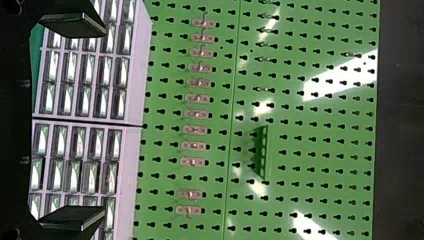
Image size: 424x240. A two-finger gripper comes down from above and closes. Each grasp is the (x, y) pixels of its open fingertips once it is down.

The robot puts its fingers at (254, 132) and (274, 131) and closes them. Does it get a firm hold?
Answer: No

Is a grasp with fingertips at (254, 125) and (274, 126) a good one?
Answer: No

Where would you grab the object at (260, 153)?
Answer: [[254, 142], [273, 161]]

